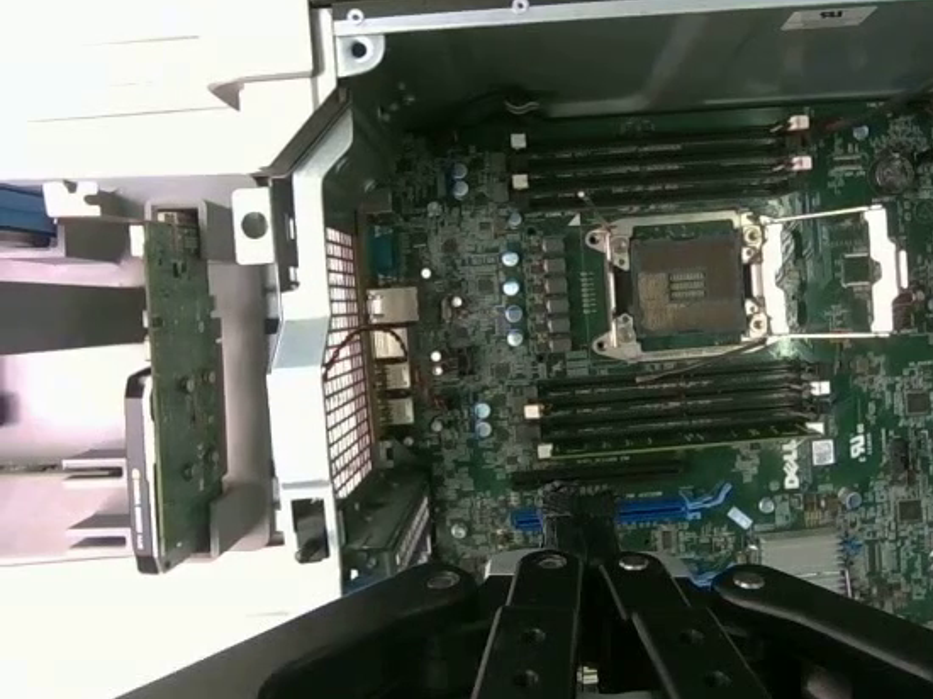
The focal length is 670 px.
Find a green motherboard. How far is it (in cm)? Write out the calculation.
Position in the image: (492, 290)
Edge pixels: (648, 118), (670, 553)
Size in pixels = √((670 - 648)² + (553 - 118)²) = 436 px
Real size ≈ 23.1 cm
Distance = focal length × real size / size in pixels = 670 × 23.1 / 436 = 35.5 cm
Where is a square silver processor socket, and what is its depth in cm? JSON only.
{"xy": [679, 282], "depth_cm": 35.1}
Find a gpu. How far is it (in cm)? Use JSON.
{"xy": [178, 392], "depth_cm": 30.5}
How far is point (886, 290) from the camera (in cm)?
30.6
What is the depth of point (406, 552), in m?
0.28
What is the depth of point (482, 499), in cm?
35.4
